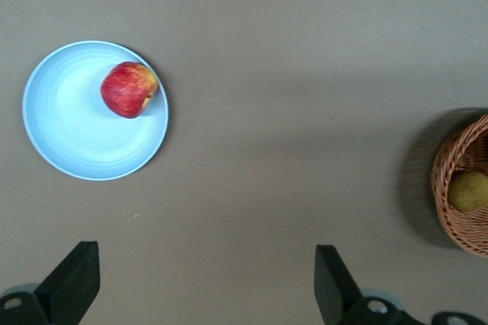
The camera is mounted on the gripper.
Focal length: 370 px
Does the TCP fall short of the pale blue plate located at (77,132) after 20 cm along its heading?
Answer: Yes.
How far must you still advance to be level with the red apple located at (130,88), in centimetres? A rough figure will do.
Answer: 31 cm.
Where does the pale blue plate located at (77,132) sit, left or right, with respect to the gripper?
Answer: Left.
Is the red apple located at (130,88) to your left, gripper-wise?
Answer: Yes.
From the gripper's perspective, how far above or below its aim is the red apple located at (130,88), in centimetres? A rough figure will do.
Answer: Up: 8 cm.
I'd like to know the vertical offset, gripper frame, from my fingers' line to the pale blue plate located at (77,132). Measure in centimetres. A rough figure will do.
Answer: Up: 2 cm.
